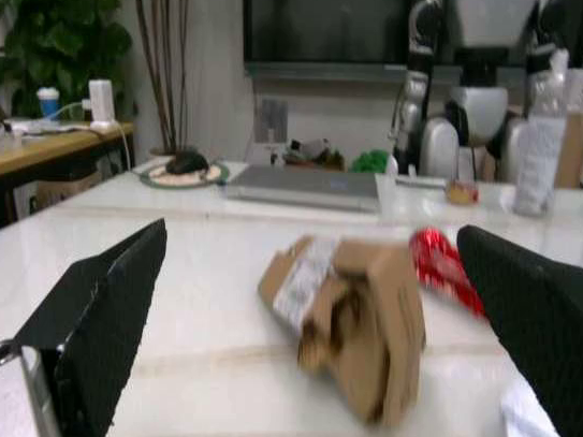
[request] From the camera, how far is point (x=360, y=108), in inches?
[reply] The camera is separated from point (x=360, y=108) by 94 in.
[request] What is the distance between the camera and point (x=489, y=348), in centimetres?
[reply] Seen from the camera, point (x=489, y=348) lies at a depth of 36 cm.
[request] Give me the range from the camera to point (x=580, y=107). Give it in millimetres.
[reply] Point (x=580, y=107) sits 1922 mm from the camera.
